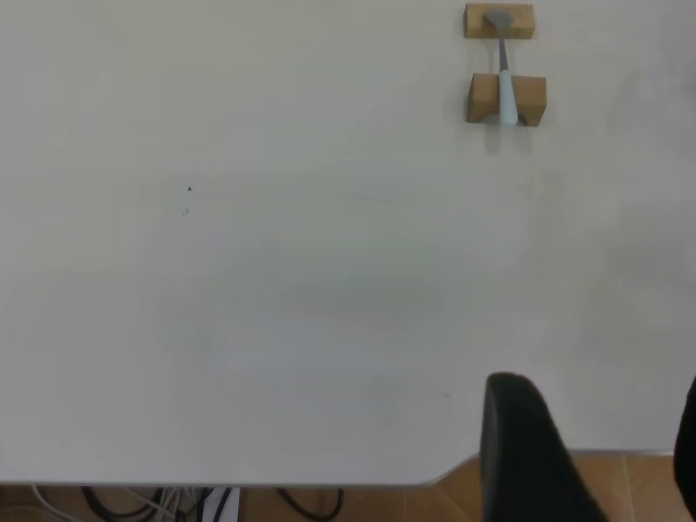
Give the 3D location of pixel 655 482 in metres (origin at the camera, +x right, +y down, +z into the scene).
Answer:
(0.651, 0.465, 1.463)

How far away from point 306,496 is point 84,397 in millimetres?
1062

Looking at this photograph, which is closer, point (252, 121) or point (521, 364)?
point (521, 364)

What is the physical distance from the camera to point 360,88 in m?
0.59

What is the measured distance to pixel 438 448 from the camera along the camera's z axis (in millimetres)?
460

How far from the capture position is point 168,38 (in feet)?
2.04

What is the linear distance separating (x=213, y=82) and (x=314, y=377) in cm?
28.9

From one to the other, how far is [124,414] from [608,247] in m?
0.38

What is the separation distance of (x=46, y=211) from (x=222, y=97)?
176 millimetres

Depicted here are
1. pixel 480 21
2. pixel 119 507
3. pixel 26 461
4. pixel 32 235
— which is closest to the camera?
pixel 26 461

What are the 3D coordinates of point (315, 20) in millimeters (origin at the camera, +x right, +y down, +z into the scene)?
(-37, -233, 625)

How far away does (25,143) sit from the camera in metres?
0.57

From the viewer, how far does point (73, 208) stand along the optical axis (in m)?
0.55

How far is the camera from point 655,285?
50.5 cm

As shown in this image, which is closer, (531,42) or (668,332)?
(668,332)

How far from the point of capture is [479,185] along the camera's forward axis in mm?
546

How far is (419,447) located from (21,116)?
1.446 feet

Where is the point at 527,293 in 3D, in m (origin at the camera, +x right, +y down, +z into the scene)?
(0.131, 0.018, 0.506)

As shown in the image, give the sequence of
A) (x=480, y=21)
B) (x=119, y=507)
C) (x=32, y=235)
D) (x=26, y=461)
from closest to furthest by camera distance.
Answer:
(x=26, y=461) → (x=32, y=235) → (x=480, y=21) → (x=119, y=507)

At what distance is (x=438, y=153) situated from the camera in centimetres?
56.0

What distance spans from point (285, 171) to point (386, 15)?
19.0cm

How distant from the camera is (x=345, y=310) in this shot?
50.3cm
